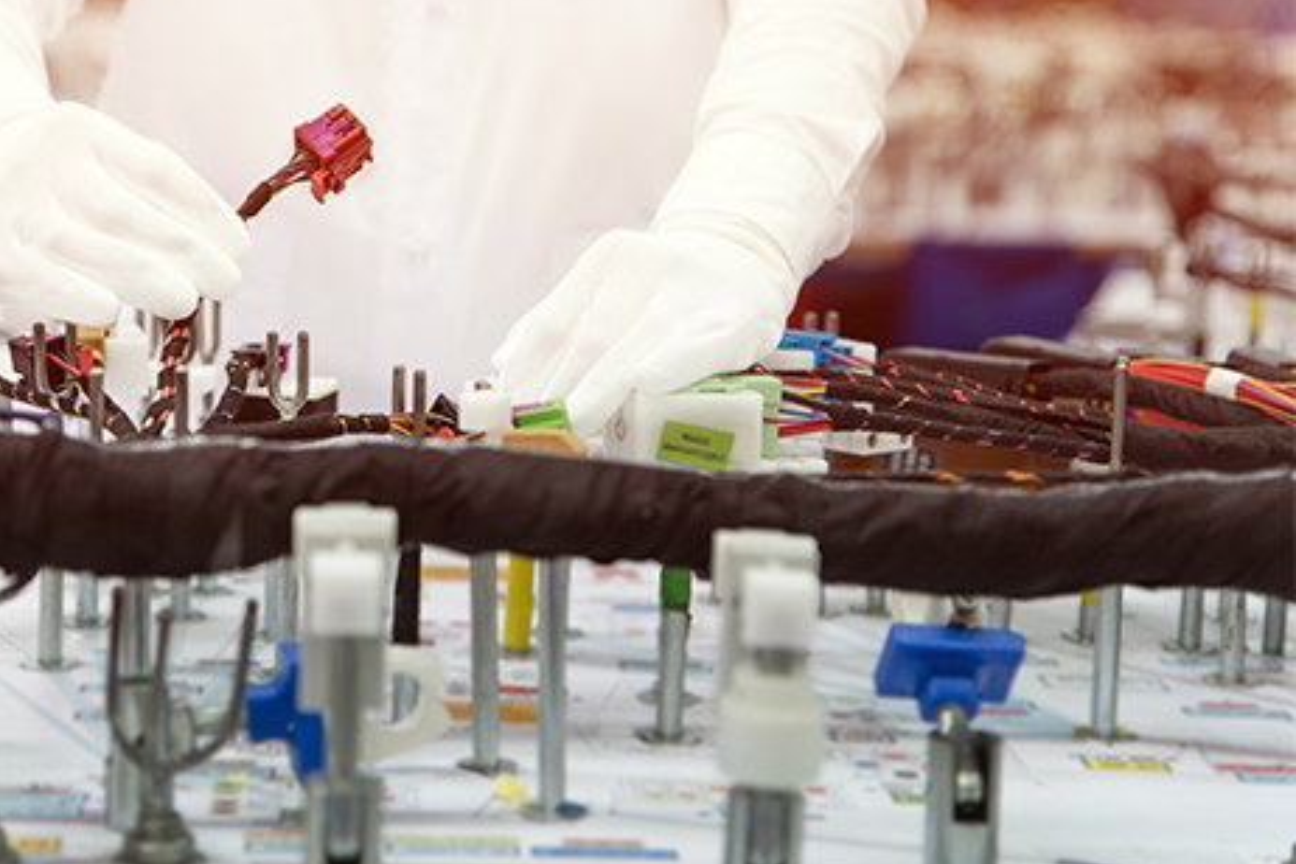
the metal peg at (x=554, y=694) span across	1.0 cm
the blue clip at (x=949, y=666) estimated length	5.2 cm
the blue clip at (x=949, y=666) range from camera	99.2 cm
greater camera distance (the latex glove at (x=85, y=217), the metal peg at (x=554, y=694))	the latex glove
